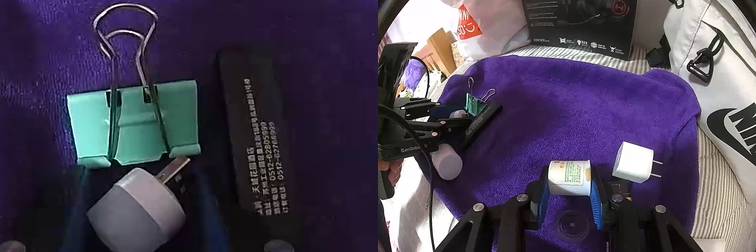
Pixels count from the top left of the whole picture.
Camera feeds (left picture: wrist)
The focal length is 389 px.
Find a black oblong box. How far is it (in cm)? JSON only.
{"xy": [254, 133], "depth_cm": 12.4}
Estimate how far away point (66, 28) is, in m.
0.148
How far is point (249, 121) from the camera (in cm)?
12.6
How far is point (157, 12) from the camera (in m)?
0.157
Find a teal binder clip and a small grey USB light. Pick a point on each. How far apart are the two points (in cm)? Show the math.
Teal binder clip: pixel (134, 123), depth ~ 12.2 cm
Small grey USB light: pixel (134, 218), depth ~ 10.3 cm
Difference in the image plane ~ 2.5 cm
Depth difference = 12.2 - 10.3 = 1.9 cm
Total distance = sqrt(difference in the image plane**2 + depth difference**2) = sqrt(2.5**2 + 1.9**2) = 3.1 cm
